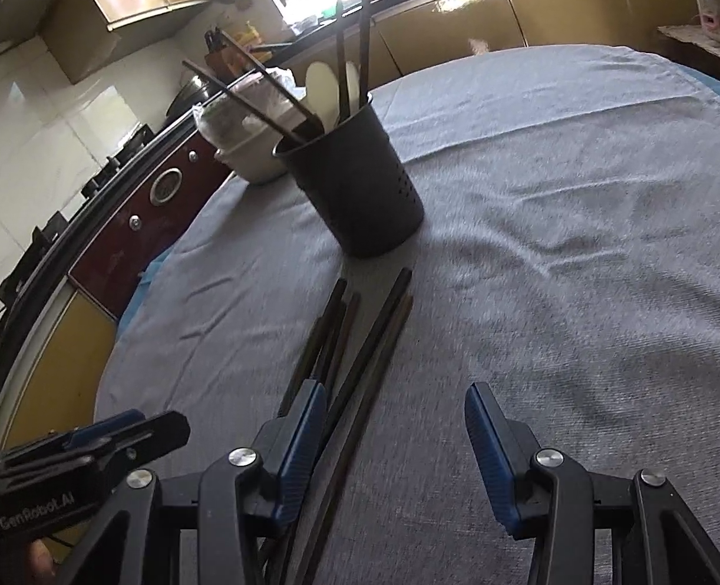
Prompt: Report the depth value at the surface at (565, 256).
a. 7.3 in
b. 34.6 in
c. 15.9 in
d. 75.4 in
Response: a. 7.3 in

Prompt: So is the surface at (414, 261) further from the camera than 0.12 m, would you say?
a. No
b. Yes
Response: b. Yes

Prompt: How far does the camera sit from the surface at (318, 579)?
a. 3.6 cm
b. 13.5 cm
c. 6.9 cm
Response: b. 13.5 cm

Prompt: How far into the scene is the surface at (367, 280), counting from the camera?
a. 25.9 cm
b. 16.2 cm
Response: a. 25.9 cm

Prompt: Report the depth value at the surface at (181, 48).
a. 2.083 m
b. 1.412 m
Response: b. 1.412 m

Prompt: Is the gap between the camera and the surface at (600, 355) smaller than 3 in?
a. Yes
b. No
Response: b. No

